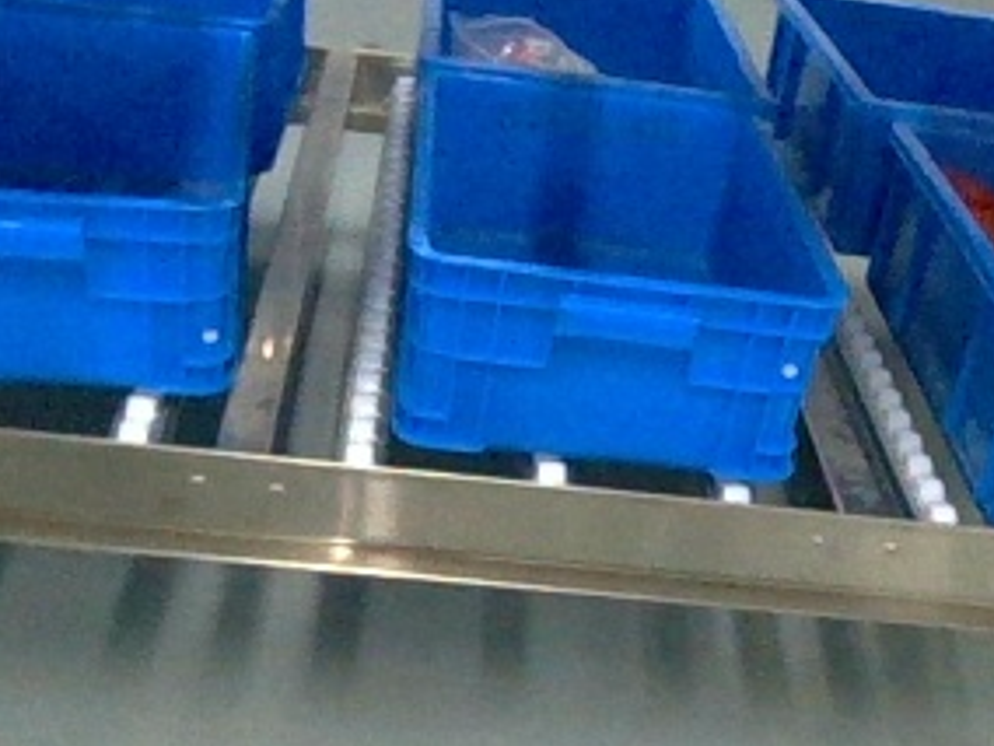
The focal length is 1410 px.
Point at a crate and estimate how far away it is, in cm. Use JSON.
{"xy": [680, 236], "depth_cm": 142.7}
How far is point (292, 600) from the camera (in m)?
1.416
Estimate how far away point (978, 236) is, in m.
1.190
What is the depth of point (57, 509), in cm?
103.2
